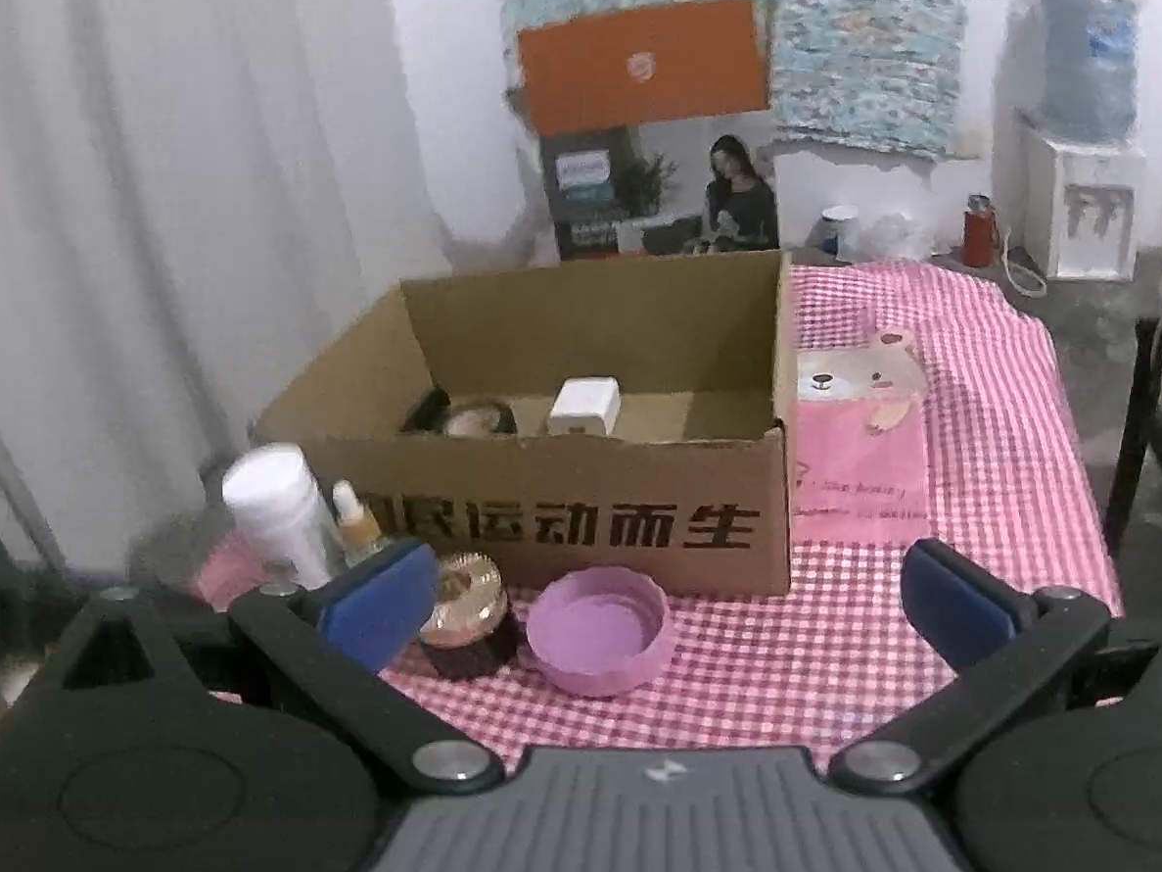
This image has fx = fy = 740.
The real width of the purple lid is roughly 0.077 metres.
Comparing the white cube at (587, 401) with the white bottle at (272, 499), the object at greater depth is the white cube.
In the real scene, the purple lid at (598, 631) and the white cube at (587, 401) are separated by 0.199 metres, point to point.
